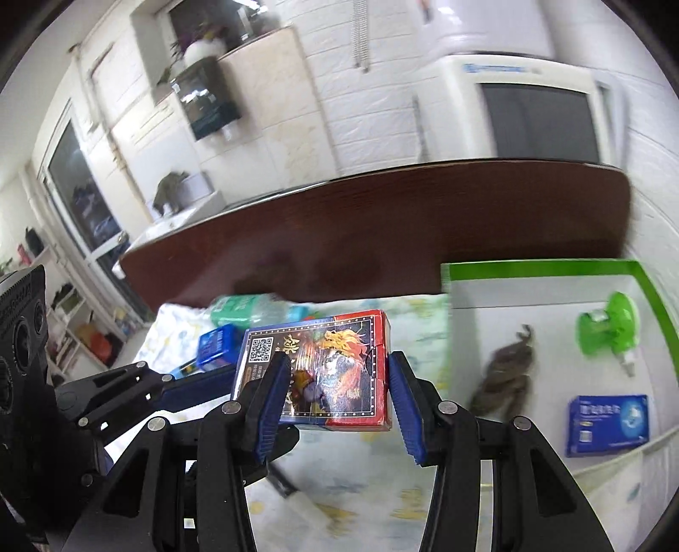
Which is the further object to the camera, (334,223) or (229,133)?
(229,133)

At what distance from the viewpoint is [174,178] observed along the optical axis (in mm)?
731

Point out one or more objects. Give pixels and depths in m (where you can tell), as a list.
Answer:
- playing-card box (335, 365): 0.116 m
- blue medicine box (607, 425)
- green-rimmed tray (552, 268): 0.204 m

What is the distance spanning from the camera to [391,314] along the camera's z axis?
0.30 meters

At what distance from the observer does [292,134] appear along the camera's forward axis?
0.65m

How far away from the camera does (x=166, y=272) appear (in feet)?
1.22

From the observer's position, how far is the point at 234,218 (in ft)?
0.90

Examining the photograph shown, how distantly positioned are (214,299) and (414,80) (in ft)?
2.23

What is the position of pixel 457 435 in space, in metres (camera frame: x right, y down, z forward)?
(0.034, 0.042, 0.061)

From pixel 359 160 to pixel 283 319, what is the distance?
0.57 metres

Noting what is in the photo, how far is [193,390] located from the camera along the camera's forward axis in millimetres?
150

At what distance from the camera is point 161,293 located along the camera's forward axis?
0.41 metres

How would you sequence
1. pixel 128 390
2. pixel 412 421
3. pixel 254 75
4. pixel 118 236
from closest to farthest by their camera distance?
pixel 412 421 → pixel 128 390 → pixel 254 75 → pixel 118 236

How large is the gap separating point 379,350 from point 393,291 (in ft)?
0.62

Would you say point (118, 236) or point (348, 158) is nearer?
point (348, 158)

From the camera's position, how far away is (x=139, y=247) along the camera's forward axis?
1.147ft

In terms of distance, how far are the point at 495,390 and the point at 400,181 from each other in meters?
0.19

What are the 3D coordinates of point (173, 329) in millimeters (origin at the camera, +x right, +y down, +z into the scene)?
(-311, 74, 422)
